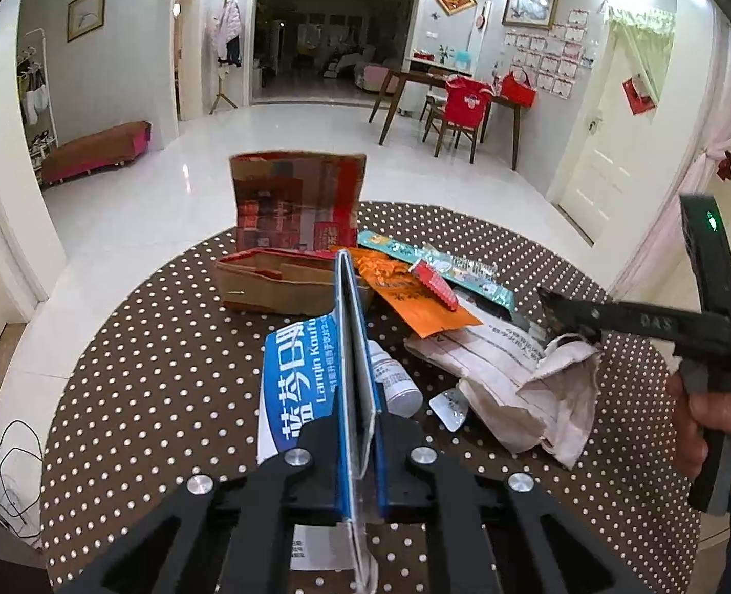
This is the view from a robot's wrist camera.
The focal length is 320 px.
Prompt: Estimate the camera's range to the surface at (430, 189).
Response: around 203.7 centimeters

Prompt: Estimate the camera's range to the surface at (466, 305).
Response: around 21.6 centimeters

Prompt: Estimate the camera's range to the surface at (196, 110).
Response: around 289.3 centimeters

